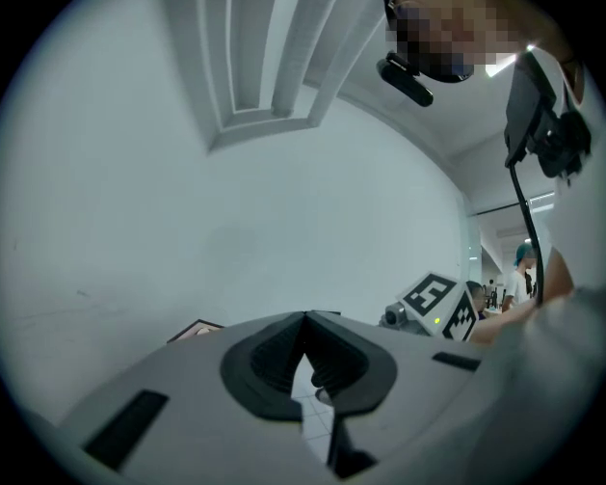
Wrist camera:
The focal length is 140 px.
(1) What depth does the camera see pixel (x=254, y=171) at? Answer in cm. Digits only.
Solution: 63.6
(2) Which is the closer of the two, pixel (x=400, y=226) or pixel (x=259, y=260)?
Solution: pixel (x=259, y=260)
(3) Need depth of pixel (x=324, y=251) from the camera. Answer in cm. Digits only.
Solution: 67.8
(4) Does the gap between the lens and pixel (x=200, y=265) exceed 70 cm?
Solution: no
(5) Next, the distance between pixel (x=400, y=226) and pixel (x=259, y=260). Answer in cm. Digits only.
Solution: 88.7
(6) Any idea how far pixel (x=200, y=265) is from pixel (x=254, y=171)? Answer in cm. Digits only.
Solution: 48.8
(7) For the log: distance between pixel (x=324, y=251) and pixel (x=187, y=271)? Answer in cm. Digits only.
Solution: 60.7
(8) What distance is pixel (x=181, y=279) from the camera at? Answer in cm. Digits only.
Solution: 49.0
